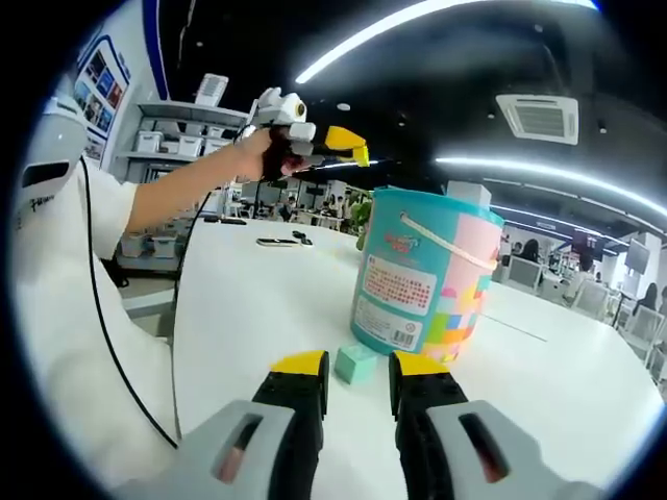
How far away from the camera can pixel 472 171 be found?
13.946 feet

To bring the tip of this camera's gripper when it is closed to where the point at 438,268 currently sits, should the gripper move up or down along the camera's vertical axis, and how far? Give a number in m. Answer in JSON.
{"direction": "up", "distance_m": 0.040}

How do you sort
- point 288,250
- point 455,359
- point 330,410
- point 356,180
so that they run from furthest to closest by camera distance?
1. point 356,180
2. point 288,250
3. point 455,359
4. point 330,410

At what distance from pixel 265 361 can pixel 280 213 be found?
647.2cm

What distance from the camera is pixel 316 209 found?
6241 mm

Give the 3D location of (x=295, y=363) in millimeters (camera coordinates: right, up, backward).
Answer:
(-26, -51, -92)

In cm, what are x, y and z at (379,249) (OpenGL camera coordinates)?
(3.6, 0.6, -26.4)

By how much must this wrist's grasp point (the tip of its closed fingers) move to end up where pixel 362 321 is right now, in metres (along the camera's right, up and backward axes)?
(0.005, -0.035, -0.157)

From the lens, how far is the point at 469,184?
15.728ft

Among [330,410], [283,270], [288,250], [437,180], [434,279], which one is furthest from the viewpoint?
[437,180]

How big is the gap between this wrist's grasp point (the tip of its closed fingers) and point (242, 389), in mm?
128

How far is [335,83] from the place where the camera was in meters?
2.41

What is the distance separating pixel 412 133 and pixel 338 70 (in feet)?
6.32

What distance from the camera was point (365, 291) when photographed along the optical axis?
0.932 ft

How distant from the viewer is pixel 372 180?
562.7 cm

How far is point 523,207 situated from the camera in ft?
15.72

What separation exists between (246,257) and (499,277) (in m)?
3.12

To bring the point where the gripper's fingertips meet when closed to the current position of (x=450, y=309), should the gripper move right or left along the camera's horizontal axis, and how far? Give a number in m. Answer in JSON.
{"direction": "right", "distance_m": 0.104}

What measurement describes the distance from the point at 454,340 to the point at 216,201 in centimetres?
250.1

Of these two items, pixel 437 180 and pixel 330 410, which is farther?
pixel 437 180

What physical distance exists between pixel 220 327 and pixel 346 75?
122.70 inches

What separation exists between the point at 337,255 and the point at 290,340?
1.972 feet

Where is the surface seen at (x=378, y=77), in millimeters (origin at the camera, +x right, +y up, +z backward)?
(365, 2238, -2082)

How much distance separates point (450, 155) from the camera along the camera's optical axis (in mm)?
3822

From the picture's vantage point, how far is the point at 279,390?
7.1 centimetres

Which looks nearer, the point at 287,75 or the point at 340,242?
the point at 340,242

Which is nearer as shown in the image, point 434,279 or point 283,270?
point 434,279
